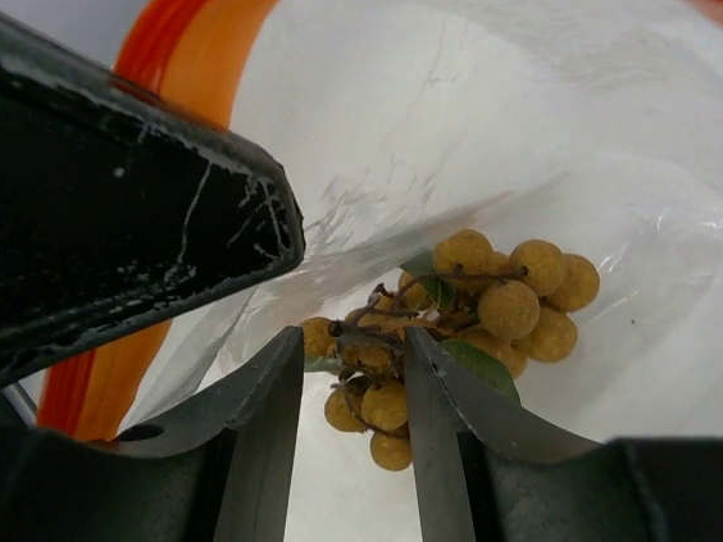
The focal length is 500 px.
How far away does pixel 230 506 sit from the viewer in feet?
0.216

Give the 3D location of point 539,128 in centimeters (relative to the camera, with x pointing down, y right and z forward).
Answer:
(-9.0, 11.2, 31.5)

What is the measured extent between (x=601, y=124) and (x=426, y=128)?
10.8 centimetres

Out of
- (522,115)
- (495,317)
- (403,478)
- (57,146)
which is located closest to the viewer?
(57,146)

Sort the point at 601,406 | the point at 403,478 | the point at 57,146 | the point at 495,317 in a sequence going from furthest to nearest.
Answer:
the point at 403,478 → the point at 601,406 → the point at 495,317 → the point at 57,146

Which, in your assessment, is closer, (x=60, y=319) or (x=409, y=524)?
(x=60, y=319)

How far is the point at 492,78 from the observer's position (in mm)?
333

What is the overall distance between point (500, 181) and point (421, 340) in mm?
211

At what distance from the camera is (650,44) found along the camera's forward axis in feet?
1.014

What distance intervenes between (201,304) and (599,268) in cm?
26.8

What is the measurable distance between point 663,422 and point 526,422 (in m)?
0.211

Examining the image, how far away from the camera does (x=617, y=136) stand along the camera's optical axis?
11.75 inches

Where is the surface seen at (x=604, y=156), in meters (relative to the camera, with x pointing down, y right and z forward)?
(-0.068, 0.145, 0.297)

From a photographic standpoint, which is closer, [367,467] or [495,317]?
[495,317]

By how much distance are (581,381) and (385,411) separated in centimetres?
13.6

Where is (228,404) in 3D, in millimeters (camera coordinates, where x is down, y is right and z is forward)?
(23, -23, 88)

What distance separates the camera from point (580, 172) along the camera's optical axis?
29.9cm

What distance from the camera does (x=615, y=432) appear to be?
9.91 inches

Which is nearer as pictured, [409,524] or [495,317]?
[495,317]

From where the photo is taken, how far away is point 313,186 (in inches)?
13.66

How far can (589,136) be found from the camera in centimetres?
30.4

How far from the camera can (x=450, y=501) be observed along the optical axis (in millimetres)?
77

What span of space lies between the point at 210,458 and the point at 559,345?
185 millimetres
